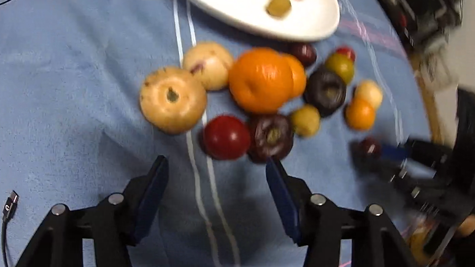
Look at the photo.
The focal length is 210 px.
Operator: Which is longer in reality, the tan round fruit seen at x=171, y=97 or the red tomato seen at x=226, y=136?
Robot: tan round fruit
Operator: If the tan round fruit seen at x=171, y=97 had to go to where the red tomato seen at x=226, y=136 is, what would the move be in the camera's left/right, up/down and forward/back directions? Answer in m.
Robot: 0.035 to the right, then 0.024 down, then 0.004 forward
